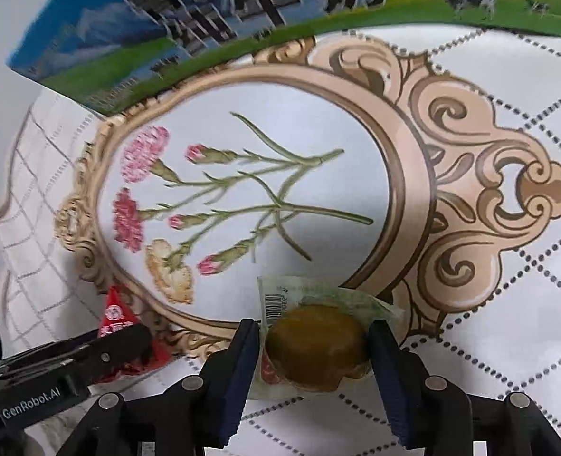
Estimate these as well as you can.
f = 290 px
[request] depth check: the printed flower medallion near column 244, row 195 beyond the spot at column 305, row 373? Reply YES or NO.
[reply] YES
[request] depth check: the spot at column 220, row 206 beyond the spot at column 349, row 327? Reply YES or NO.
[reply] YES
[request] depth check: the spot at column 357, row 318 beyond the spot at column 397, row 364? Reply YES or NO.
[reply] YES
